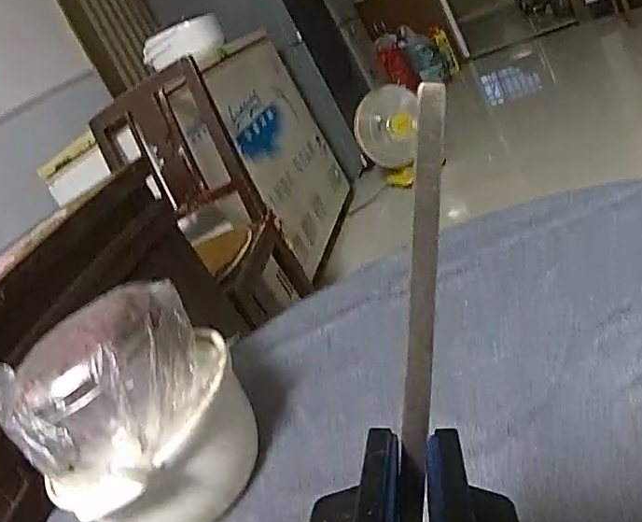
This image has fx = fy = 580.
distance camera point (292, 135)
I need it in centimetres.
226.5 cm

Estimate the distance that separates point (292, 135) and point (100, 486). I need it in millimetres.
2044 mm

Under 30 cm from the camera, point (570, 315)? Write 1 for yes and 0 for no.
0

